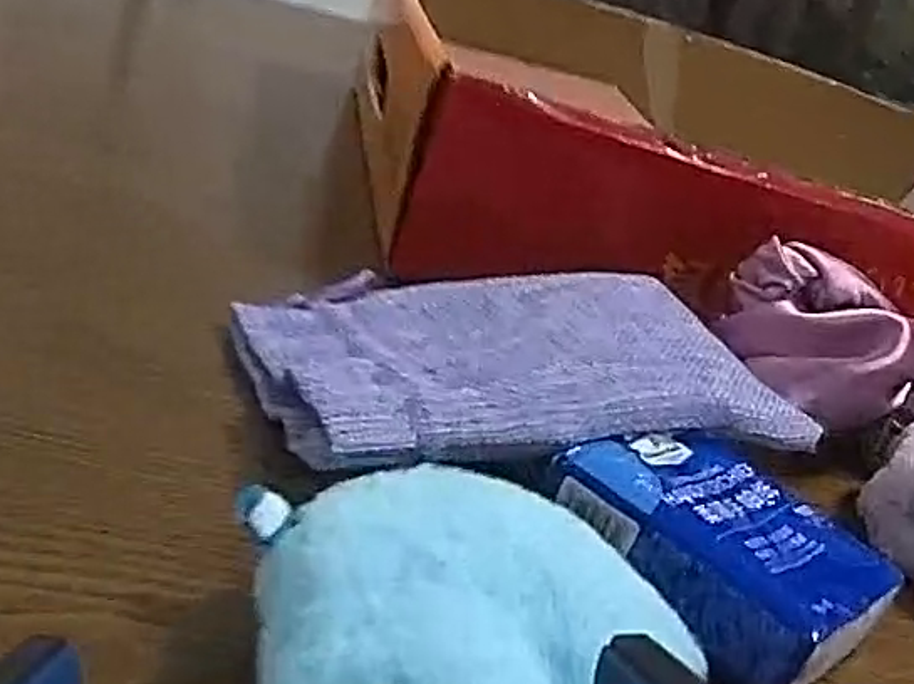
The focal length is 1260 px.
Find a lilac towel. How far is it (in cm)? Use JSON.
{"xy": [371, 373], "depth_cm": 28.9}
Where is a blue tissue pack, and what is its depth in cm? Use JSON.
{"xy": [772, 584], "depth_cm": 24.8}
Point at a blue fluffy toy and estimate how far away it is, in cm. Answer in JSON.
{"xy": [436, 614], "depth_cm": 19.9}
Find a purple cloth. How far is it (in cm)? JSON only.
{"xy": [819, 334], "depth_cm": 34.5}
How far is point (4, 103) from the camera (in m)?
0.449
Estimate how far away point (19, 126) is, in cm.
43.3
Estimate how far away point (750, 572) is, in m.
0.251
